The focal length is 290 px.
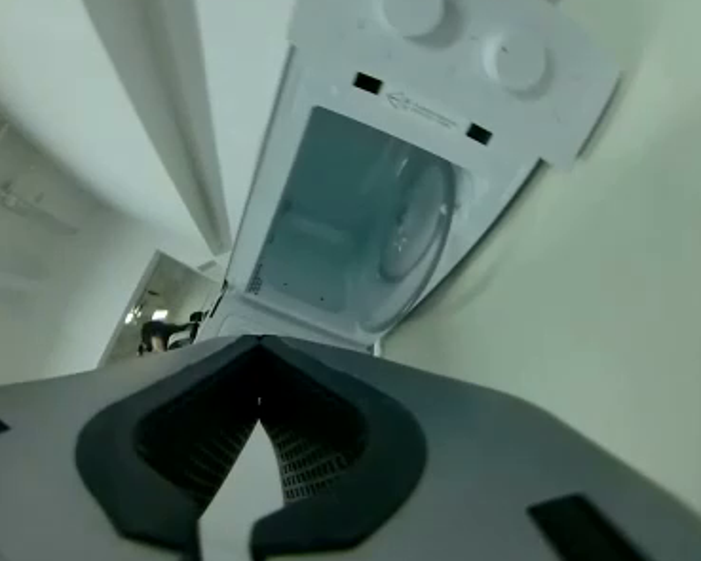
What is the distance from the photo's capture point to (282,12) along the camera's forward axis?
1.220ft

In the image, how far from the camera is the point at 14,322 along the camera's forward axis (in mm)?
1913

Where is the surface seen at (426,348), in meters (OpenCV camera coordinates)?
(0.093, 0.084, 0.371)

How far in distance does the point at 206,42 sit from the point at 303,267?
1.876 feet

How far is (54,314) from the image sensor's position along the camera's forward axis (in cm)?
213.7

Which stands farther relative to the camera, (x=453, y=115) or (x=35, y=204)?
(x=35, y=204)

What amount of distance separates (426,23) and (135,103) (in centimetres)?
78.6

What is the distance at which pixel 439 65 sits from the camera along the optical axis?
0.163 meters

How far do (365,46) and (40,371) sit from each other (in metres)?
3.976

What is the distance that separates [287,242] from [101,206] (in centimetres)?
328.6

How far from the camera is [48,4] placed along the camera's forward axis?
0.179 meters

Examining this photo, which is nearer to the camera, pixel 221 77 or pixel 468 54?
pixel 468 54

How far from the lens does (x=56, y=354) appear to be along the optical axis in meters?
2.136

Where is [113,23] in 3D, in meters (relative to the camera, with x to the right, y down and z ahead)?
(-0.464, -0.508, 0.293)

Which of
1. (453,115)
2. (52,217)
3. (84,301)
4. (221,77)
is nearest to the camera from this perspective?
(453,115)

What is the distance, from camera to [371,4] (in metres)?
0.130

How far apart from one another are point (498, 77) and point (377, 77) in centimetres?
8.7

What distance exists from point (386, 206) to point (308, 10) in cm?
40.5

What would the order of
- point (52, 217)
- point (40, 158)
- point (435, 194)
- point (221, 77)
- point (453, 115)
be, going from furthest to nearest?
point (52, 217), point (40, 158), point (221, 77), point (435, 194), point (453, 115)

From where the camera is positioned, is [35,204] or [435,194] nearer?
[435,194]

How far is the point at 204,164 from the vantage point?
1105 mm

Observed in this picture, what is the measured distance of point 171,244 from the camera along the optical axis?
2687mm

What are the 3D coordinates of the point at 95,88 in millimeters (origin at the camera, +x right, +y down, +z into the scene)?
(-666, -486, 447)
